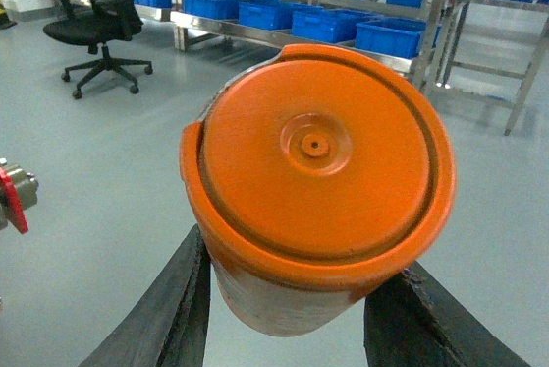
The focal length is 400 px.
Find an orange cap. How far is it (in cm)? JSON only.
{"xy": [318, 185], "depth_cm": 6.3}
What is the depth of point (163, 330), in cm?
6.4
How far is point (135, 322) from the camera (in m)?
0.066
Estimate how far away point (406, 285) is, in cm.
7.5
